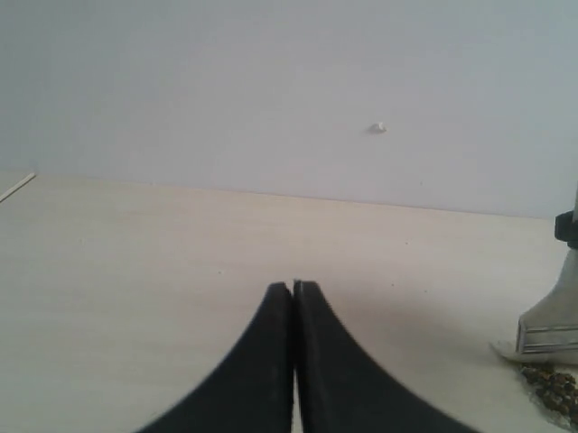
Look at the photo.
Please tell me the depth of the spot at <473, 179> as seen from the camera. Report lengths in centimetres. 71.7 cm
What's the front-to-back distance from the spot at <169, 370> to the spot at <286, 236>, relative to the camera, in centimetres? 23.1 cm
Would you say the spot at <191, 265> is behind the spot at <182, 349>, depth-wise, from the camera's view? yes
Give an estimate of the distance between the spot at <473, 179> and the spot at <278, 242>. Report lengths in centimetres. 34.4 cm
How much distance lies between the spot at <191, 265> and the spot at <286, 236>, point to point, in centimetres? 14.4 cm
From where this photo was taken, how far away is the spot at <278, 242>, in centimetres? 59.9 cm
